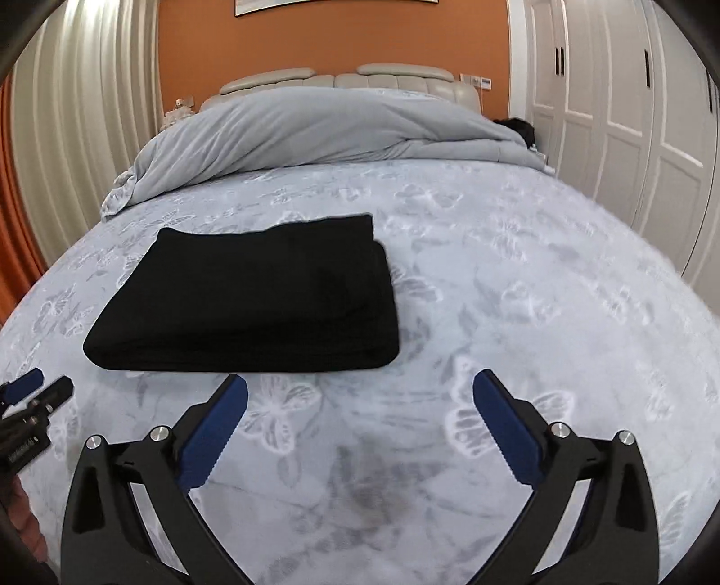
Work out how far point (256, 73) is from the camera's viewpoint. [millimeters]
1359 millimeters.
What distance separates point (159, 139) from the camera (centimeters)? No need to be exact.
66 centimeters.
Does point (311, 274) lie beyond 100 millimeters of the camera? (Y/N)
Y.
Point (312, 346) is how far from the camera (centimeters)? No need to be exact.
20 centimeters.
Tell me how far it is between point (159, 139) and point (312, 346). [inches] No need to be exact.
39 inches.
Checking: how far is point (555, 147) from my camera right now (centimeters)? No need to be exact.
133 centimeters.
